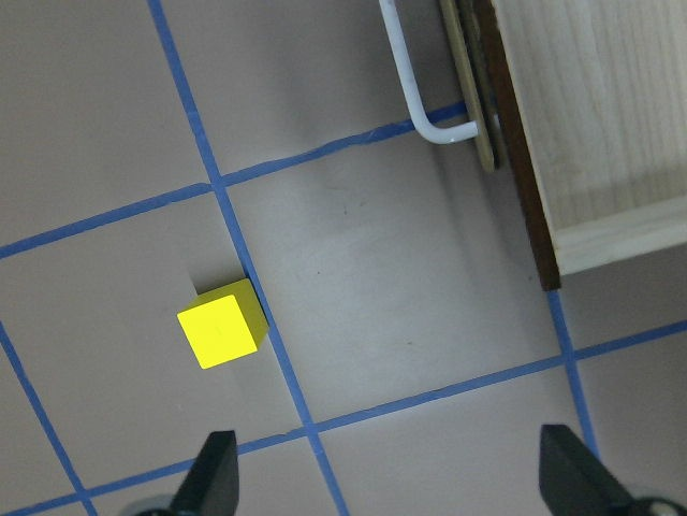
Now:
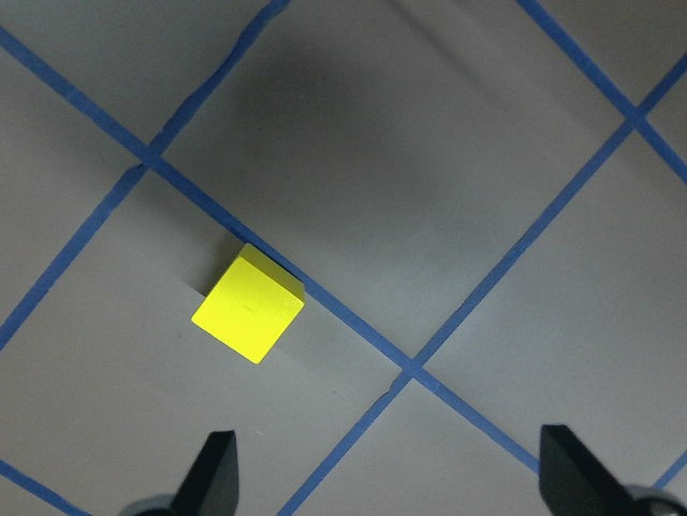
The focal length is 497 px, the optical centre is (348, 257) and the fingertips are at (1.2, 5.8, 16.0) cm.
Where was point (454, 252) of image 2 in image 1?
[385, 370]
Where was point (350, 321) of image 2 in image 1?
[286, 371]
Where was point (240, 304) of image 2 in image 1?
[214, 325]
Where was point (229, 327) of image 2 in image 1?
[198, 335]
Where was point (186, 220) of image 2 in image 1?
[215, 239]
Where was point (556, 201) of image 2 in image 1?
[478, 380]
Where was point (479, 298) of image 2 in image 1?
[384, 410]
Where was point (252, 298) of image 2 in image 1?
[225, 325]
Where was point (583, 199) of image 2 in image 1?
[499, 388]
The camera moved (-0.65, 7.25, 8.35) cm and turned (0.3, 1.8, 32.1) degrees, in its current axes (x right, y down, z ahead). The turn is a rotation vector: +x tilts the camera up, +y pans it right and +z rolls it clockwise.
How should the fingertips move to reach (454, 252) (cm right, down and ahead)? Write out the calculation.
Same point in image 1: (385, 370)
Lens distortion: small
Corrected for the turn = (385, 370) rotated by (-0.3, -1.8, -32.1) degrees = (425, 340)
Shift in y = 340 - 252 = 88 px
Pixels from centre = 340 - 257 = 83 px
Depth = (focal length * move down - pixels from centre * move ahead) / shift = (497 * 7.25 - 83 * 8.35) / 88 = (3603.25 - 693.05) / 88 = 2910.2 / 88 = 33.1 cm
Right of the camera = (x - centre x) * depth / focal length = (454 - 348) * 33.1 / 497 = 7.1 cm
Down from the camera = (y - centre y) * depth / focal length = (252 - 257) * 33.1 / 497 = -0.3 cm
Offset = (right, down, depth) - fingertips = (7.1, -0.3, 33.1) - (1.2, 5.8, 16.0) = (5.9, -6.1, 17.1) cm
Between the fingers? no
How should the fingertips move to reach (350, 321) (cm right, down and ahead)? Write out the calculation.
Same point in image 1: (286, 371)
Lens distortion: small
Corrected for the turn = (286, 371) rotated by (-0.3, -1.8, -32.1) degrees = (342, 394)
Shift in y = 394 - 321 = 73 px
Pixels from centre = 394 - 257 = 137 px
Depth = (focal length * move down - pixels from centre * move ahead) / shift = (497 * 7.25 - 137 * 8.35) / 73 = (3603.25 - 1143.95) / 73 = 2459.3 / 73 = 33.7 cm
Right of the camera = (x - centre x) * depth / focal length = (350 - 348) * 33.7 / 497 = 0.1 cm
Down from the camera = (y - centre y) * depth / focal length = (321 - 257) * 33.7 / 497 = 4.3 cm
Offset = (right, down, depth) - fingertips = (0.1, 4.3, 33.7) - (1.2, 5.8, 16.0) = (-1.1, -1.5, 17.7) cm
Between the fingers? no
